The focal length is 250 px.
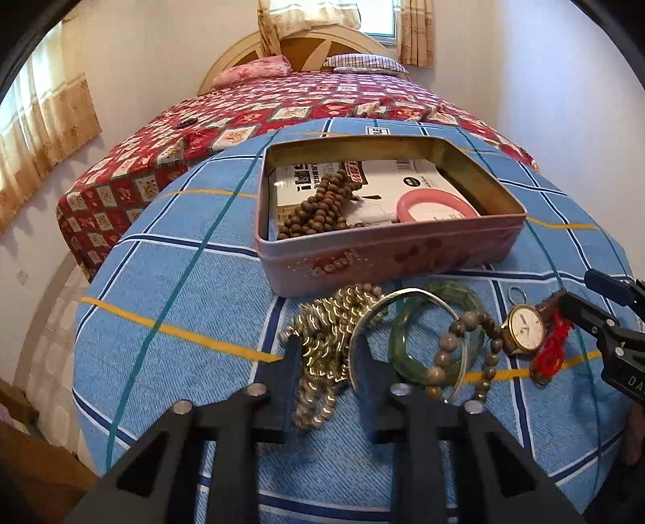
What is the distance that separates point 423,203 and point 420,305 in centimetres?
11.7

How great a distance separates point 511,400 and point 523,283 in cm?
9.8

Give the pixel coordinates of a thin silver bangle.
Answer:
[407,339]

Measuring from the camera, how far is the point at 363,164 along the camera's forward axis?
250 mm

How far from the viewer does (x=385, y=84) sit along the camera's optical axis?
2.940 ft

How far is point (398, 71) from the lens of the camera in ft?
4.373

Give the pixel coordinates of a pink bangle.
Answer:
[435, 204]

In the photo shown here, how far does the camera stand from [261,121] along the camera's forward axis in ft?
1.466

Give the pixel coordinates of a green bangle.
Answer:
[440,327]

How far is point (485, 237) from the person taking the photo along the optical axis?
145 millimetres

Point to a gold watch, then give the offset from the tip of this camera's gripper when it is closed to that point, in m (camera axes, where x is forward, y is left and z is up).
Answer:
(524,329), offset (-0.008, -0.132, 0.001)

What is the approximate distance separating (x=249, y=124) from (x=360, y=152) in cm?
34.7

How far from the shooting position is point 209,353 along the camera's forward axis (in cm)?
13.0

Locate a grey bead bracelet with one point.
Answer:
(464, 355)

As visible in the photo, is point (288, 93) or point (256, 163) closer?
point (256, 163)

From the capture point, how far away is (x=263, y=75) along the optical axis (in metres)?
1.347

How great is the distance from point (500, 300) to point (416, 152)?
0.188 meters

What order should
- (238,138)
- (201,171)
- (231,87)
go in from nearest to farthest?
(201,171) < (238,138) < (231,87)

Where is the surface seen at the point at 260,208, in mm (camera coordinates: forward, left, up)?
(150, 41, 44)

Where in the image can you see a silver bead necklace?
(323, 343)

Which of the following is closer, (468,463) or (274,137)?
(468,463)

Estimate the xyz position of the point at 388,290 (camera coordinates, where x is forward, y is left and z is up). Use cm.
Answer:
(15.9, -4.2, -0.8)

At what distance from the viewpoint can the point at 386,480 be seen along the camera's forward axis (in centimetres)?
8.5
